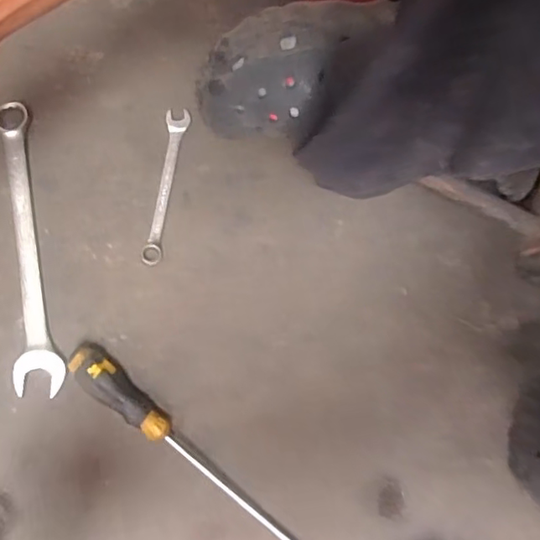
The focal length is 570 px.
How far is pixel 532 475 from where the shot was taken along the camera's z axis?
538 mm

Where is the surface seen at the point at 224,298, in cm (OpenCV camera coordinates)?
(-4.9, 2.2, 55.2)

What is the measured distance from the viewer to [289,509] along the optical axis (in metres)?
0.525

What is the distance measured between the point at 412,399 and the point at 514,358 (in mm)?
102

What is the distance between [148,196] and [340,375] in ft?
0.799

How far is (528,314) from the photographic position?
0.588 metres

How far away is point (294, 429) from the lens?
0.540 m

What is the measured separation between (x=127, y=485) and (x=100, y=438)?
0.045 metres

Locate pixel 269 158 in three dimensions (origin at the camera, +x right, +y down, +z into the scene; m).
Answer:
(-0.005, -0.116, 0.565)

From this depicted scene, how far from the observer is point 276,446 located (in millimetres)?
534

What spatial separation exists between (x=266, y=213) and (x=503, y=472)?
0.987 feet

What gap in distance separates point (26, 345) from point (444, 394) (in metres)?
0.378

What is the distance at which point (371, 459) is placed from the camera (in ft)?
1.791

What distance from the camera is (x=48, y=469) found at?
1.610 ft

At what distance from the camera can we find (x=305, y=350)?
0.551 metres

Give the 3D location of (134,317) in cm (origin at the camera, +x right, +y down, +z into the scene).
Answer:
(-13.1, 4.1, 53.0)

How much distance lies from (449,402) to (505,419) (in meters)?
0.049

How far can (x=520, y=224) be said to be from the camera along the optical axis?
21.80 inches
